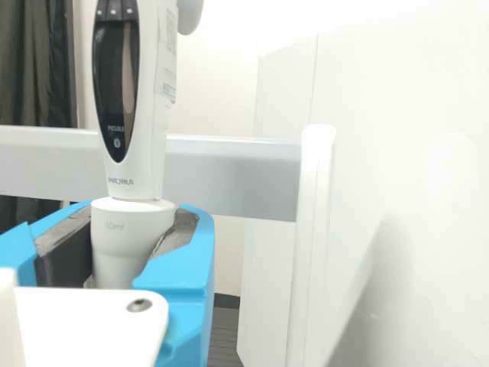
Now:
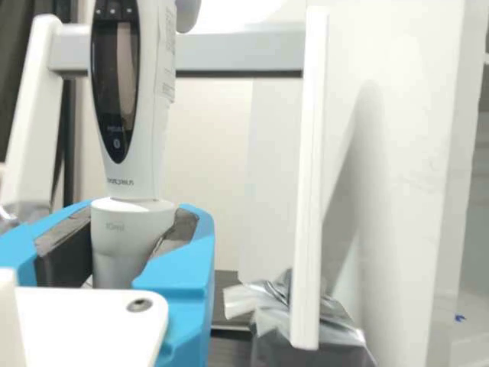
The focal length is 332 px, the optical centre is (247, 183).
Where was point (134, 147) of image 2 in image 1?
moved
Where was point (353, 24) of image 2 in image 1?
[376, 119]
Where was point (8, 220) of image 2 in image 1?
out of view
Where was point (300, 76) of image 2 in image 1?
[293, 222]
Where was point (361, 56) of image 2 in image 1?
[385, 171]
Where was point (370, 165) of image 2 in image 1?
[392, 332]
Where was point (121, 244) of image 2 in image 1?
moved
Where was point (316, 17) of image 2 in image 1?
[317, 144]
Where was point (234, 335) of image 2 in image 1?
out of view
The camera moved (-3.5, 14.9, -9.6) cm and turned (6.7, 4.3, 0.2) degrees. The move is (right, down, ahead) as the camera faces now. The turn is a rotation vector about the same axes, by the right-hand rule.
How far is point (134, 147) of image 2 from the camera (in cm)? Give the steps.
Match in image 1: it moved, so can't triangulate
Estimated depth ≈ 10.4 cm
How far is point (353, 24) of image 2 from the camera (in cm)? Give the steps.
Match in image 1: (376, 119)
Lens distortion: small
Without the rotation = (376, 119) rotated by (-6.7, -4.3, -0.2) degrees = (346, 159)
Disparity in y = 159 - 24 = 135 px
Pixels from centre = 159 - 183 = -24 px
Depth = (focal length · move down - pixels from centre · move ahead) / disparity = (332 · 14.9 - (-24) · (-9.6)) / 135 = (4946.8 - 230.4) / 135 = 4716.4 / 135 = 34.9 cm
